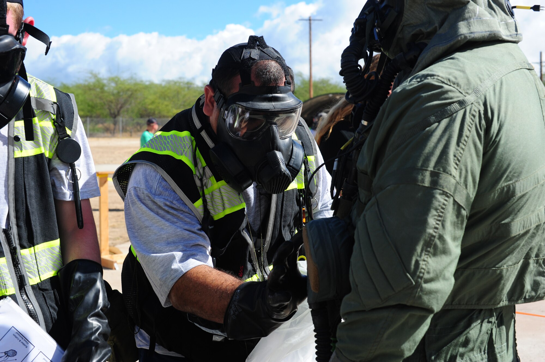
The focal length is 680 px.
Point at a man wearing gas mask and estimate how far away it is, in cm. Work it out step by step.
Pixel: (222, 215)
Opposite edges: (184, 359), (263, 41)
Span in pixels = sqrt((263 - 184)**2 + (359 - 41)**2) = 328 px
Physical span ~ 69.2 cm
Depth = focal length * physical span / span in pixels = 680 * 69.2 / 328 = 143.5 cm
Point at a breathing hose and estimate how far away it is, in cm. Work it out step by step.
Pixel: (353, 67)
Opposite edges: (355, 103), (362, 11)
Span in pixels = sqrt((362 - 355)**2 + (103 - 11)**2) = 92 px
Physical span ~ 16.5 cm
Depth = focal length * physical span / span in pixels = 680 * 16.5 / 92 = 122.0 cm
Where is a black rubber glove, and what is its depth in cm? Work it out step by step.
Pixel: (268, 297)
Opposite edges: (234, 338), (302, 240)
Span in pixels = sqrt((302 - 234)**2 + (338 - 240)**2) = 119 px
Physical span ~ 22.2 cm
Depth = focal length * physical span / span in pixels = 680 * 22.2 / 119 = 126.9 cm
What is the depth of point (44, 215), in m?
1.390
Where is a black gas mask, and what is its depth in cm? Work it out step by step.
Pixel: (256, 124)
Opposite edges: (250, 36), (265, 192)
Span in pixels = sqrt((265 - 250)**2 + (192 - 36)**2) = 157 px
Physical span ~ 33.1 cm
Depth = focal length * physical span / span in pixels = 680 * 33.1 / 157 = 143.4 cm
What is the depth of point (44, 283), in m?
1.379
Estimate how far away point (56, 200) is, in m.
1.441
